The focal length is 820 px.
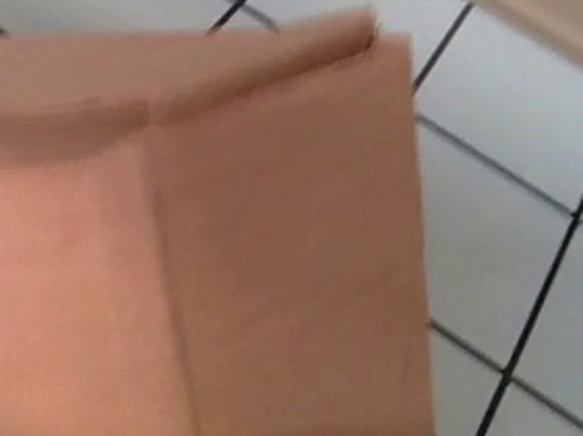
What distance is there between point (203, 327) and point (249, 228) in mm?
11

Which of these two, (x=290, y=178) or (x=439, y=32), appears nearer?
(x=290, y=178)

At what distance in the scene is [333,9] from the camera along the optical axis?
0.449m

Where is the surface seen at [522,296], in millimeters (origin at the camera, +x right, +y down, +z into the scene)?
(102, 35, 393)

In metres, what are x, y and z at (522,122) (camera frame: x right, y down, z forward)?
(0.117, -0.050, 0.450)

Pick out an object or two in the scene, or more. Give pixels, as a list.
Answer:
- box [85, 230]

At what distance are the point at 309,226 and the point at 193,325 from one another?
0.73 inches

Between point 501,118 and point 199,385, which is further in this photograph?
point 501,118

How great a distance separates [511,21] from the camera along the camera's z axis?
48.7 cm

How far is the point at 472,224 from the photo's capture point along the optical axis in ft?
1.331

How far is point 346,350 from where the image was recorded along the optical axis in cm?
10.0

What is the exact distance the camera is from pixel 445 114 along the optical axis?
43.6 centimetres

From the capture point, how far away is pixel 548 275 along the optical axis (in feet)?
1.332

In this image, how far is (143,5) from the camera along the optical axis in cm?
41.0

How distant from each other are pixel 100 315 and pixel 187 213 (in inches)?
0.54

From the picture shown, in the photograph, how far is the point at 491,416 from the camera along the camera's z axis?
1.175 feet

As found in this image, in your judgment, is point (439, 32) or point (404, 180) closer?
point (404, 180)
